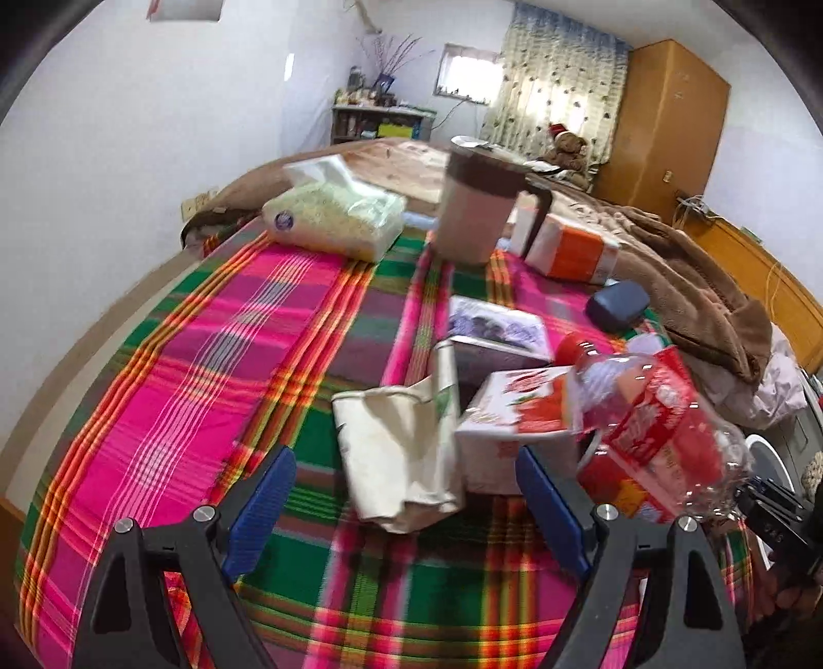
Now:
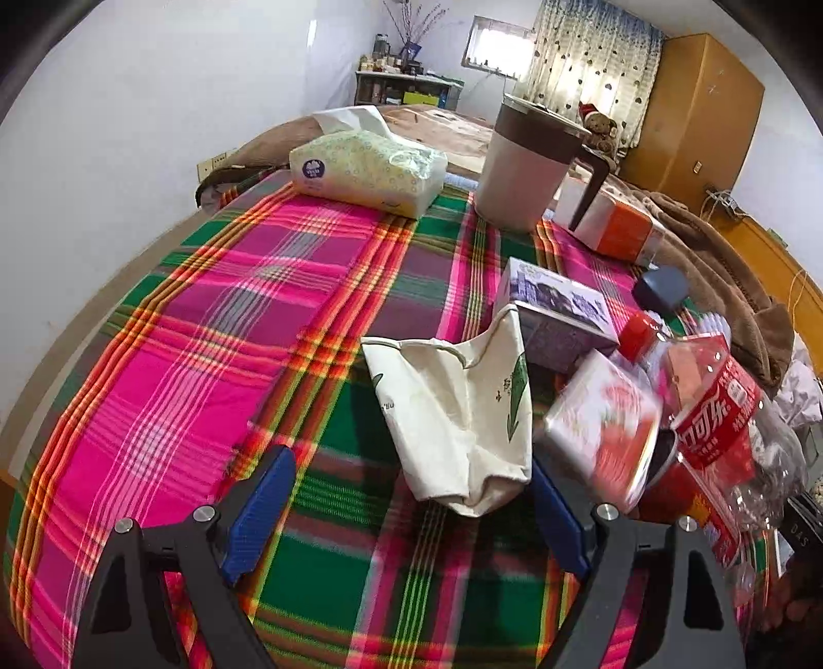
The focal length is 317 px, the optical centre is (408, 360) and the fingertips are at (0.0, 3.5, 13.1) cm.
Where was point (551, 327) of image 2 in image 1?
[487, 354]
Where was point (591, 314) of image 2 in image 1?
[525, 339]
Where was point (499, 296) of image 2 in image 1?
[444, 330]
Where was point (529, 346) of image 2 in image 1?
[468, 371]
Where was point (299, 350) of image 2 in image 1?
[272, 384]
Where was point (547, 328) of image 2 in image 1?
[483, 355]
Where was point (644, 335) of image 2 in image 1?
[575, 355]
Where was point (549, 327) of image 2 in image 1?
[485, 354]
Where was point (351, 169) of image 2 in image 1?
[316, 221]
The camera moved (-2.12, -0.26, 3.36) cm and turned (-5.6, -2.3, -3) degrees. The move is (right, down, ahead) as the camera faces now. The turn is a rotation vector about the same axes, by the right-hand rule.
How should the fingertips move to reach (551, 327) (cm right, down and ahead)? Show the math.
Match in image 1: (487, 354)
Lens distortion: too large to triangulate
Estimated depth: about 15.5 cm
Right of the camera: about 7.6 cm
Down from the camera: about -1.8 cm
Offset = (right, down, depth) - fingertips = (7.6, -1.8, 15.5) - (0.0, 3.5, 13.1) = (7.6, -5.3, 2.4) cm
Between the fingers? no
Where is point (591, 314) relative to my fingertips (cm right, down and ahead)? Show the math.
Match in image 1: (525, 339)
Lens distortion: too large to triangulate
Estimated depth: about 15.9 cm
Right of the camera: about 10.6 cm
Down from the camera: about -2.7 cm
Offset = (right, down, depth) - fingertips = (10.6, -2.7, 15.9) - (0.0, 3.5, 13.1) = (10.6, -6.2, 2.8) cm
Between the fingers? no
